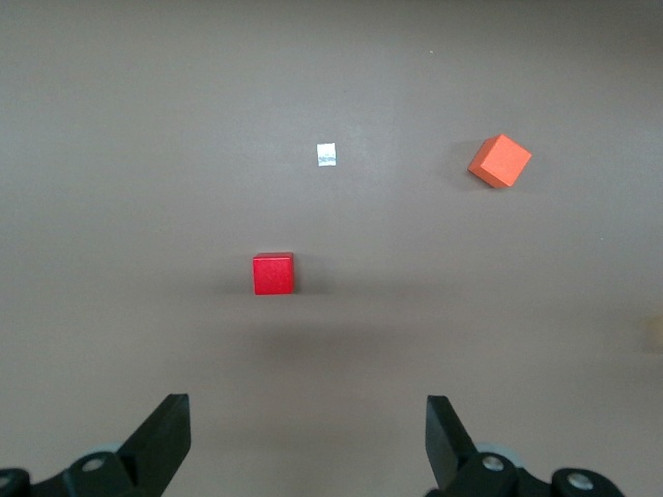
With the small matte deep red cube at pixel [272, 268] as the reference, is the orange-red cube at pixel [500, 159] to its left or right in the image?
right

Would a person carrying the orange-red cube at pixel [500, 159] over to the small pale scrap have to move it toward the right or the left side of the photo?
left

Hey, can you tell me if the orange-red cube at pixel [500, 159] is wider than 85 millimeters? Reply YES or NO.
NO.

